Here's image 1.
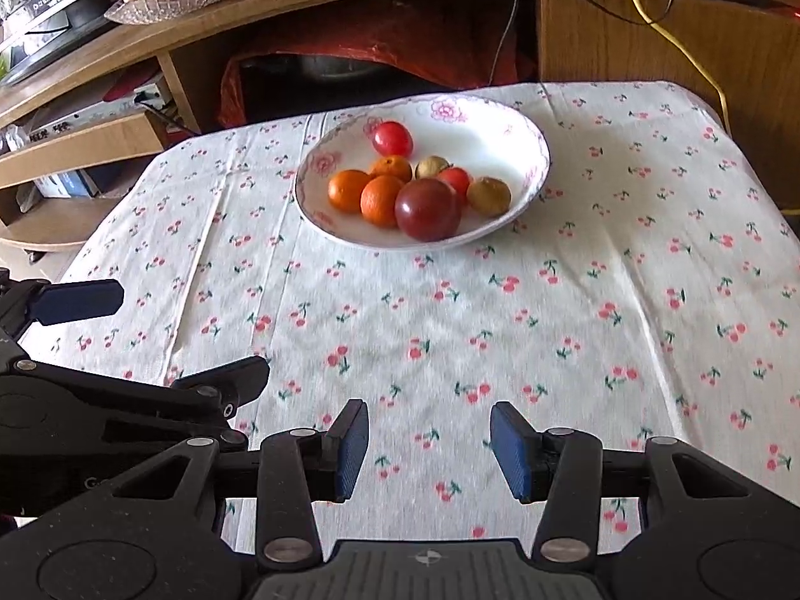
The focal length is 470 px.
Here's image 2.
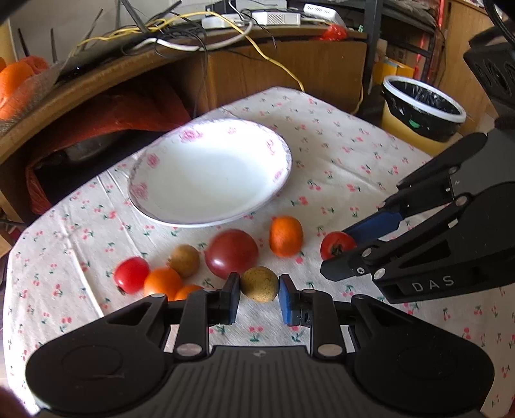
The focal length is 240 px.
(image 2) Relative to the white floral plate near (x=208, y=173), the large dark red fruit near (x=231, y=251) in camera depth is closer.
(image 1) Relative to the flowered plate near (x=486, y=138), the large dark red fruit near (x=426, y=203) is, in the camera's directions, 46 mm left, 70 mm down and 79 mm back.
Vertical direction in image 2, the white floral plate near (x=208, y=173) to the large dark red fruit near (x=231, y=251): down.
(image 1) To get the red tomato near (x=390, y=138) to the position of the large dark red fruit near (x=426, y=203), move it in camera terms 28 mm right, 67 mm down and 71 mm back.
